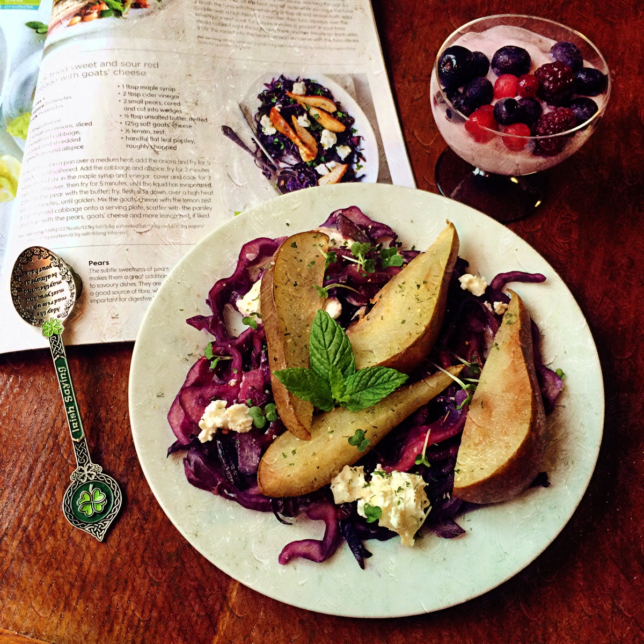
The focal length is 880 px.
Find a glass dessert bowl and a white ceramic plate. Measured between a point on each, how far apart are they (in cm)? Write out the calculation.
Glass dessert bowl: pixel (512, 107), depth ≈ 43.3 cm
White ceramic plate: pixel (390, 560), depth ≈ 41.1 cm
Gap in the image plane ≈ 22.7 cm
Depth gap = 43.3 − 41.1 = 2.2 cm
Distance = √(gap in the image plane² + depth gap²) = √(22.7² + 2.2²) = 22.8 cm
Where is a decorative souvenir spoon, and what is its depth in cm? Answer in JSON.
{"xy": [49, 313], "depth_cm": 47.7}
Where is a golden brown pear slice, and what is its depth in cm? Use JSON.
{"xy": [504, 418], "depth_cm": 40.8}
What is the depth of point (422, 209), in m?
0.467
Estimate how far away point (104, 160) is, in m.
0.507
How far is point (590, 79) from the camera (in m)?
0.444
